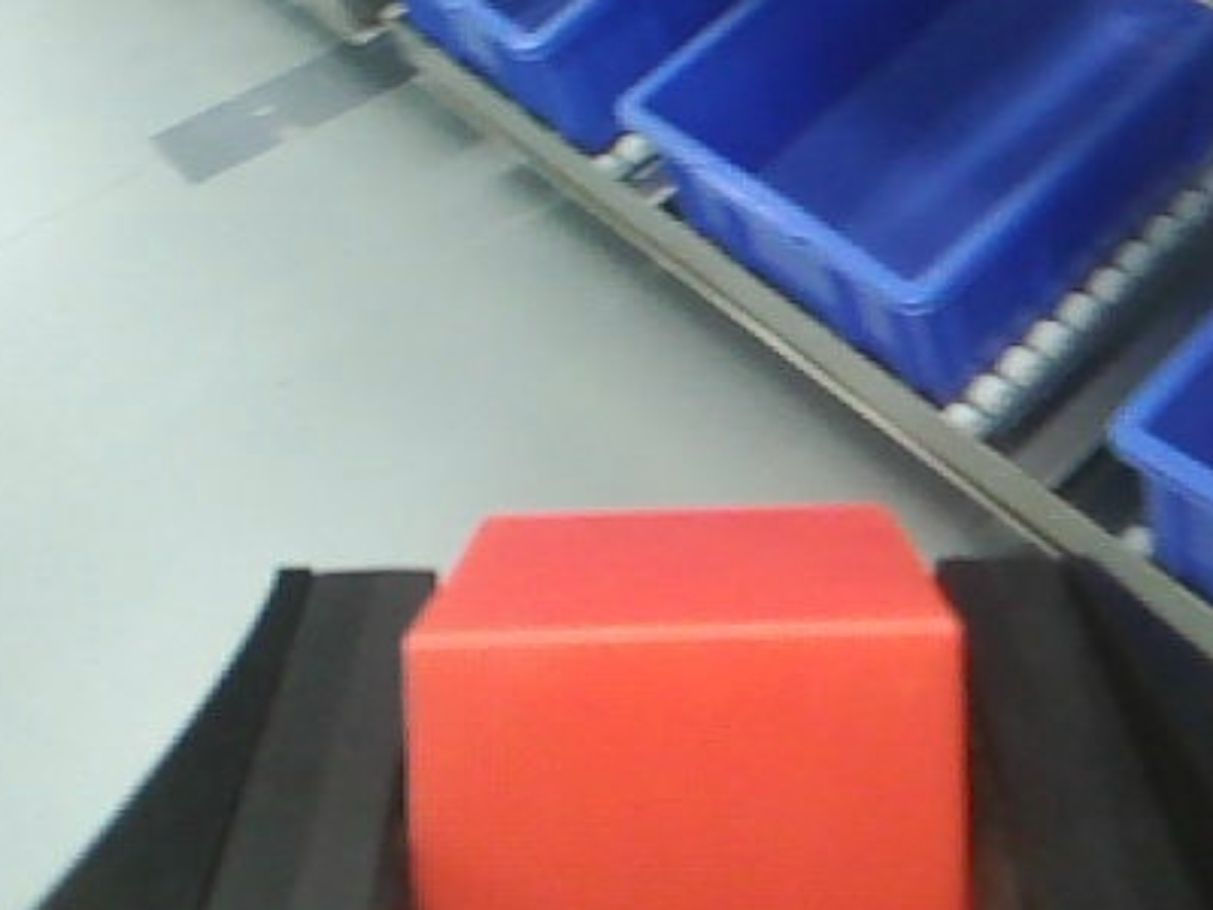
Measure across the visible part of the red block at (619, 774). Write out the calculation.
Physical size ≈ 3.4 cm
Endpoints: (411, 776), (966, 771)
Size in pixels = √((966 - 411)² + (776 - 771)²) = 555 px
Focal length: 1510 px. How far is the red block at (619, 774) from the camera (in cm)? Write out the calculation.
Depth = focal length × physical size / size in pixels = 1510 × 3.4 / 555 = 9.3 cm
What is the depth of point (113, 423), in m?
1.42
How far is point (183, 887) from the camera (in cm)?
8.0
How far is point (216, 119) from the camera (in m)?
1.76
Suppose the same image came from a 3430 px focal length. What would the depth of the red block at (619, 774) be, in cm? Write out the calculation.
Depth = focal length × physical size / size in pixels = 3430 × 3.4 / 555 = 21.0 cm
